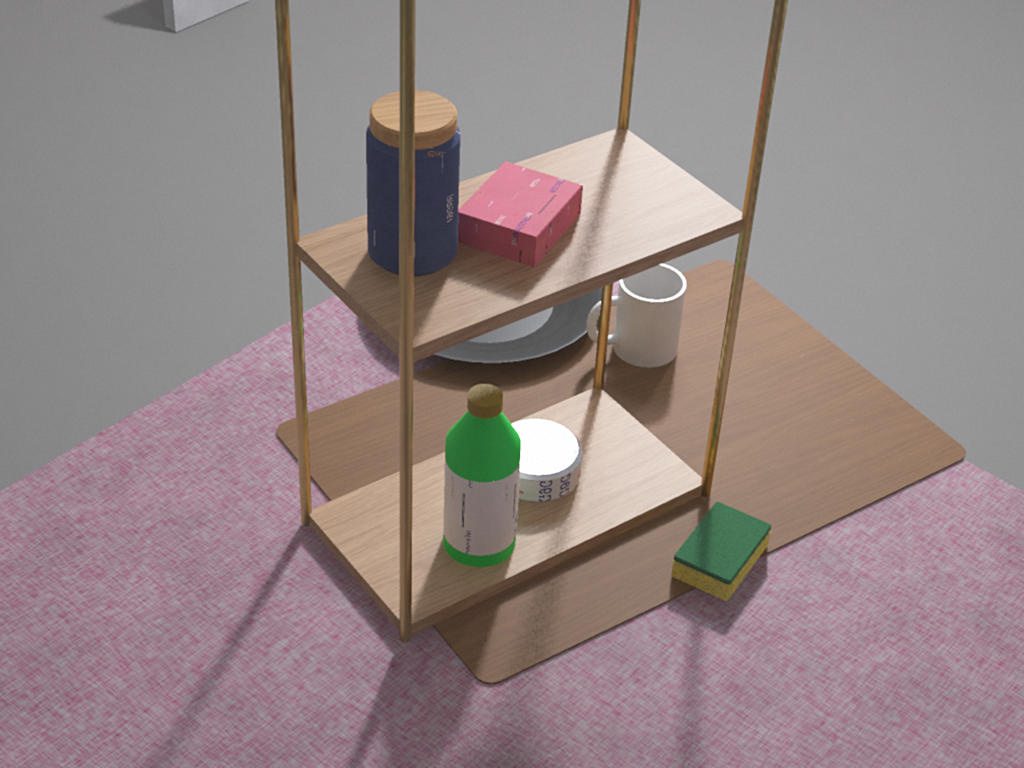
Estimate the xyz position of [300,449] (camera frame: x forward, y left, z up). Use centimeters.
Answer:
(151.0, 18.7, -5.8)

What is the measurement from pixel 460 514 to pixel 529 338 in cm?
35.0

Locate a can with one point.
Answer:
(547,460)

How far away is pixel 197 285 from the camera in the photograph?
2.938 metres

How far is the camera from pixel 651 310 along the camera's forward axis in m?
1.724

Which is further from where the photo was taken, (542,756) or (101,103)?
(101,103)

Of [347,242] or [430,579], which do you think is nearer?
[347,242]

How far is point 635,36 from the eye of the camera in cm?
146.9

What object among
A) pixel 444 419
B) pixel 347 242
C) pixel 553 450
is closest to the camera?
pixel 347 242

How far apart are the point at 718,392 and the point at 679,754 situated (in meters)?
0.334

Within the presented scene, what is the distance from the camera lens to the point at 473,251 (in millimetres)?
1371

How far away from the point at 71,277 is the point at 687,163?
3.874ft

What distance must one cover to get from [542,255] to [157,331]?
1593 mm

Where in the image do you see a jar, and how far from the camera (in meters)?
(429, 182), 1.282 meters

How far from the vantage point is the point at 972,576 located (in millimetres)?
1559

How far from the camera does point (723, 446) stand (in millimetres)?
1680

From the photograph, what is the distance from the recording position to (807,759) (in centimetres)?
139.0

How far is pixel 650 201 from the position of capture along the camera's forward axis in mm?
1438

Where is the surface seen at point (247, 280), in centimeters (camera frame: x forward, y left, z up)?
(295.5, 45.6, 17.9)
